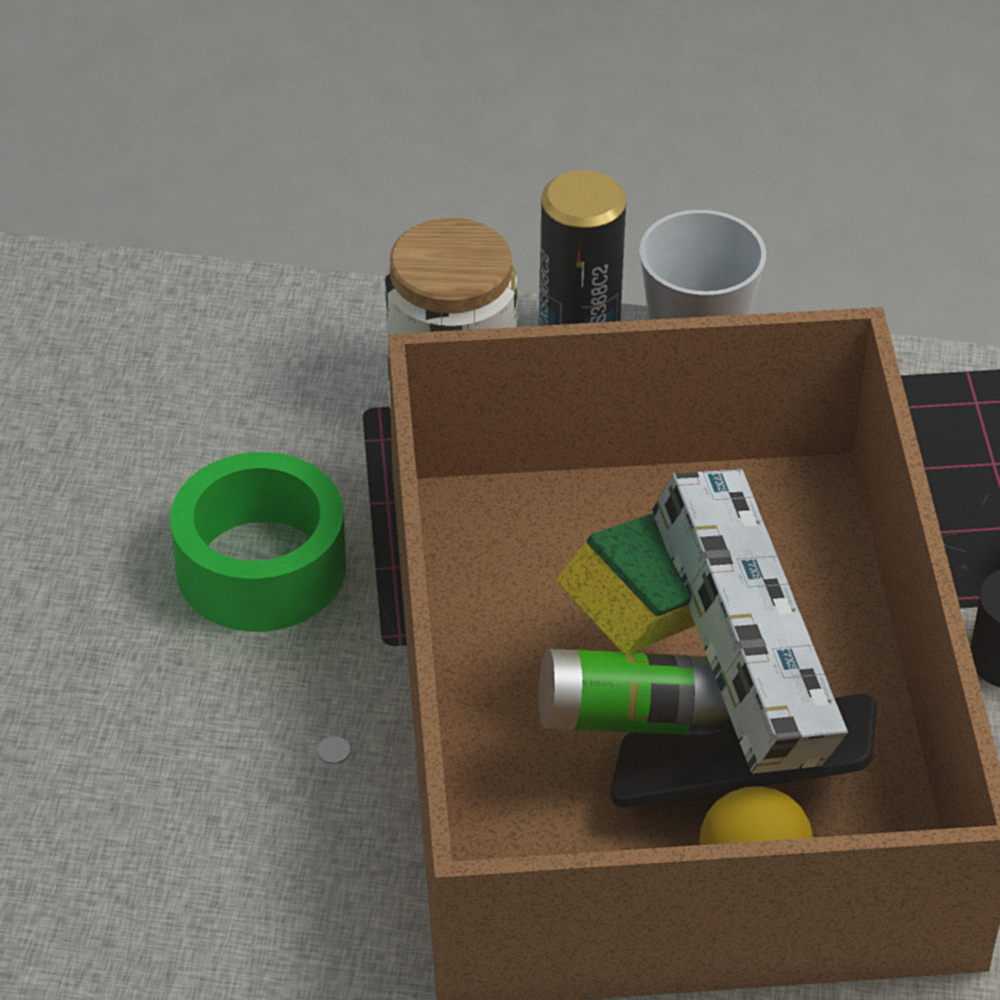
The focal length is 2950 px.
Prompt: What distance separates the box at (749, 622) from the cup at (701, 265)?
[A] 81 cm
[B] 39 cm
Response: B

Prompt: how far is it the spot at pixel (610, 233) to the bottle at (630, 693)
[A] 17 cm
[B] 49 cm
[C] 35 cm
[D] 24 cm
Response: C

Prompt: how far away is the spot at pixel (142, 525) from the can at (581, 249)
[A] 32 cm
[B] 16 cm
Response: A

